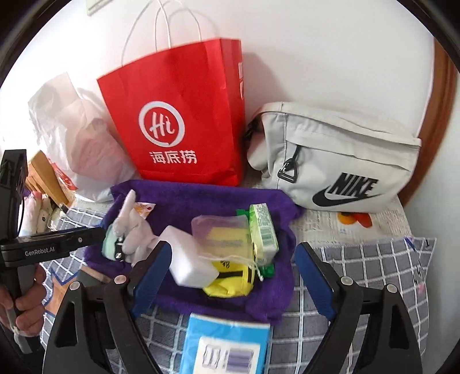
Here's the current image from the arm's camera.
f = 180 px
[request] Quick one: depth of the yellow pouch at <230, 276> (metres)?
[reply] That's 0.218 m.
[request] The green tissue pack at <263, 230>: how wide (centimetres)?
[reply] 3.3 cm, roughly.
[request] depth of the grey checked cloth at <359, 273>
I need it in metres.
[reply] It's about 0.216 m away.
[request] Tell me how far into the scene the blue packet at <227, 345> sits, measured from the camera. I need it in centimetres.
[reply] I'd say 13.3 cm.
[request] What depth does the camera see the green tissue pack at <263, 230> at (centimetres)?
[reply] Around 22.0 cm.
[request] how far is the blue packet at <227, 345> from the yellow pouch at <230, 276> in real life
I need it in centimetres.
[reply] I'd say 9.7 cm.
